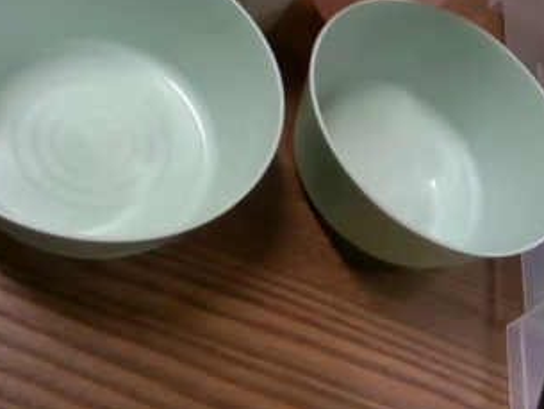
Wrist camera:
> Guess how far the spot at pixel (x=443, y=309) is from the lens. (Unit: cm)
Approx. 23.8 centimetres
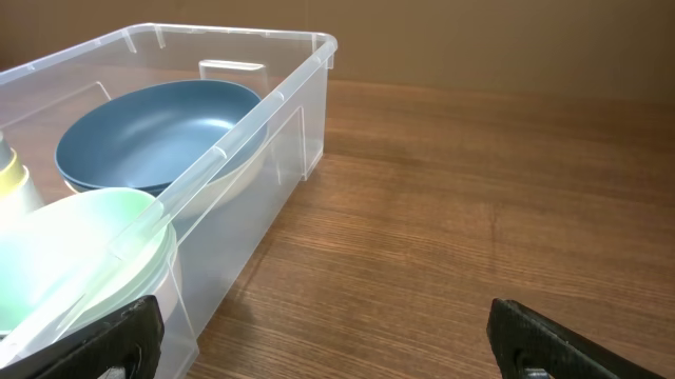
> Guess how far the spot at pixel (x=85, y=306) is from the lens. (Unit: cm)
Approx. 13.1 centimetres
